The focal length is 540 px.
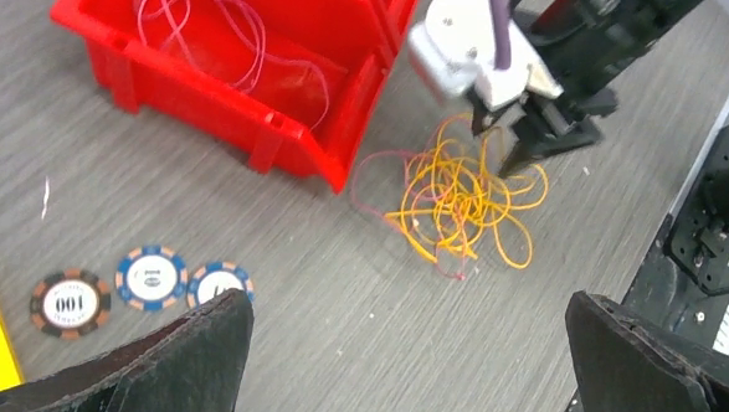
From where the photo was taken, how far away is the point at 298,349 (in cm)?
36.1

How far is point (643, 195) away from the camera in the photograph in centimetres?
49.9

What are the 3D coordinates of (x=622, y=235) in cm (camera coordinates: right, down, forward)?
(24.2, 2.7, 47.7)

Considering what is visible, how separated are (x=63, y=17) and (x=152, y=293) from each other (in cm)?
15.8

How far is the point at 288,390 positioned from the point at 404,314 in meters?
0.096

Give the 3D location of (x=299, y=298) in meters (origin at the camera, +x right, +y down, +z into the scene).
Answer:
(-0.043, 0.064, 0.371)

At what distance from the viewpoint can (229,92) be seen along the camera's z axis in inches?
12.38

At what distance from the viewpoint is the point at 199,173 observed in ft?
1.234

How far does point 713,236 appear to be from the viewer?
0.498m

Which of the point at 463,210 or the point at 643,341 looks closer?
the point at 643,341

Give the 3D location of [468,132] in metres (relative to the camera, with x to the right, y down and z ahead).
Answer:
(0.090, -0.063, 0.455)

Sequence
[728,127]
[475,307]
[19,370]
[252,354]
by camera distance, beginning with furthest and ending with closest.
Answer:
1. [728,127]
2. [475,307]
3. [252,354]
4. [19,370]

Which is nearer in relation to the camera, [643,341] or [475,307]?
[643,341]

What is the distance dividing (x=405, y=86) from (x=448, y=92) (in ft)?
0.681

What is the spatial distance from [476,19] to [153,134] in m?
0.232

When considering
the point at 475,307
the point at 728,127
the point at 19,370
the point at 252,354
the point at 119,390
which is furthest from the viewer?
the point at 728,127

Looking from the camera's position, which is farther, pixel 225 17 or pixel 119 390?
pixel 225 17

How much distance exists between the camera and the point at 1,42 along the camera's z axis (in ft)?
1.193

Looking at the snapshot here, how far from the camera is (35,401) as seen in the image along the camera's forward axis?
0.077 m

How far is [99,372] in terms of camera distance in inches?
3.59

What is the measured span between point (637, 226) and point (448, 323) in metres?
0.227

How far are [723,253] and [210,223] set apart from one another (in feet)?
1.578

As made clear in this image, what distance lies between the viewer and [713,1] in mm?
631
